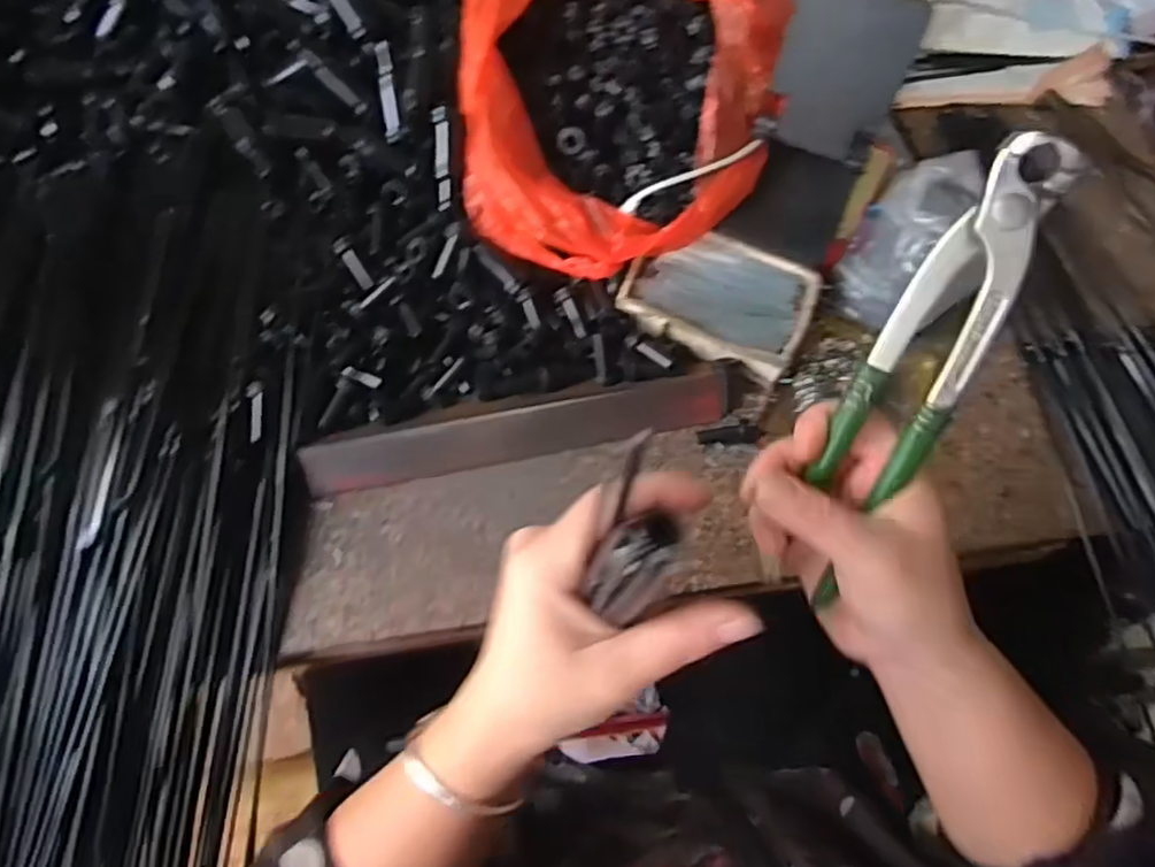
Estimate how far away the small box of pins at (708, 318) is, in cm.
51.4
